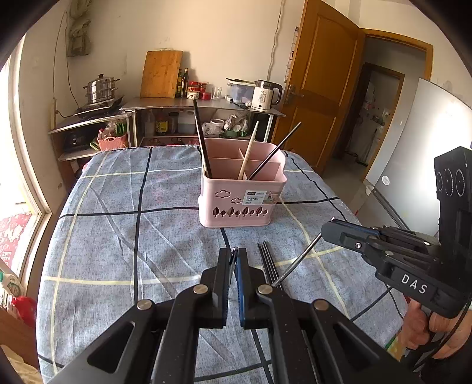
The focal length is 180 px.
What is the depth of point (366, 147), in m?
3.004
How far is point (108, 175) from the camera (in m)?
0.410
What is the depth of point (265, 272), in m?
0.292
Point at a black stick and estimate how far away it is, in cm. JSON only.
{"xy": [254, 172], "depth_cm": 28.5}
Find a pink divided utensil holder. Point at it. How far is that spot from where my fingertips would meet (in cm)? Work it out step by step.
Where the fingertips would meet: pixel (233, 254), depth ~ 13.1 cm
Pink divided utensil holder: pixel (225, 200), depth ~ 31.7 cm
Ahead = object depth - fingertip depth = 31.7 - 13.1 = 18.6 cm
Right of the fingertips ~ -1.5 cm
Down from the fingertips ~ -4.5 cm
Total distance = sqrt(ahead**2 + right**2 + down**2) = sqrt(18.6**2 + (-1.5)**2 + (-4.5)**2) = 19.2 cm
